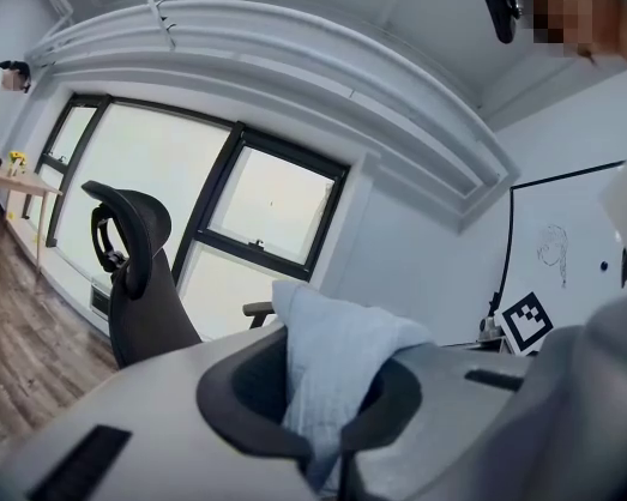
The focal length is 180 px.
Query: Is the point at (240, 290) out past 75 cm from the camera? Yes or no?
Result: Yes
Query: Estimate the true distance between the point at (339, 216) and the point at (210, 297). Answer in cm.
Result: 111.2
Query: Could you estimate how far the point at (339, 216) is from the camera, in cm?
Result: 117.7
Query: Distance of the point at (210, 297) from the lens, in cm?
Result: 123.0
Query: Is the point at (349, 272) out past 280 cm from the camera? Yes or no?
Result: No
Query: depth of the point at (190, 106)
Answer in cm.
Result: 102.2
Query: the depth at the point at (397, 118), in cm?
Result: 95.7
Query: Depth to the point at (273, 127), please. Answer in cm.
Result: 113.9
